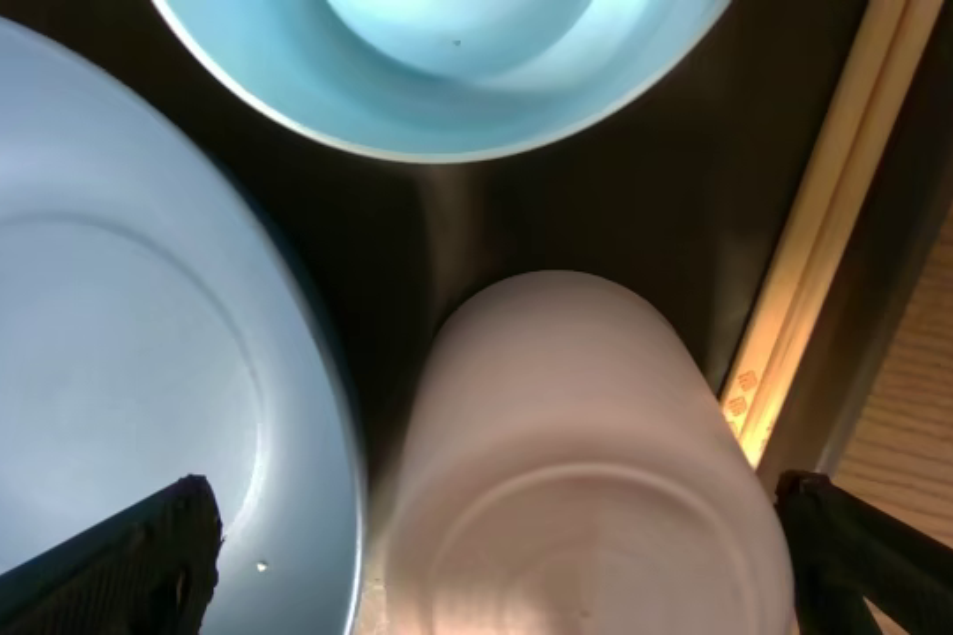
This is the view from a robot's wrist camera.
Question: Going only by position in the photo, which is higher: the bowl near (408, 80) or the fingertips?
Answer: the bowl near (408, 80)

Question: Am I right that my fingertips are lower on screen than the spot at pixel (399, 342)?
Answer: yes

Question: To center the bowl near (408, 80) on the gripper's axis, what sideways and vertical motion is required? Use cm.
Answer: 2.0 cm left, 6.5 cm up

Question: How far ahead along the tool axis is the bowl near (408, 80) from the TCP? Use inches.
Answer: 3.4 in

